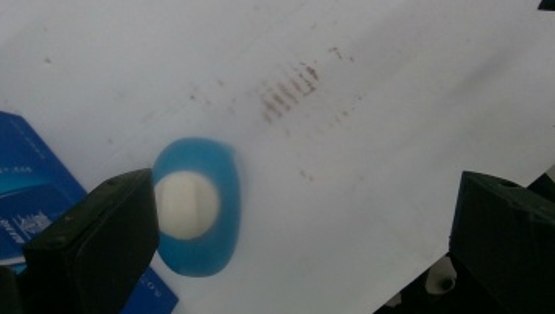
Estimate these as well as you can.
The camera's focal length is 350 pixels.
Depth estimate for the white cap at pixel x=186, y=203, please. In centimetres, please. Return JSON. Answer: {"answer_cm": 15.9}
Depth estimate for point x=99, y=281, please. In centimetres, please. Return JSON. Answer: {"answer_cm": 6.8}
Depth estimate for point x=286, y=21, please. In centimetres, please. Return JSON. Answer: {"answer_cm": 35.8}
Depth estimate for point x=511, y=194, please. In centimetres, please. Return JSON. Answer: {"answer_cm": 8.2}
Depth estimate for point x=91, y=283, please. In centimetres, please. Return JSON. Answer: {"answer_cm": 6.5}
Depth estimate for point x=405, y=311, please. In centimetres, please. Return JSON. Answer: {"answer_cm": 50.3}
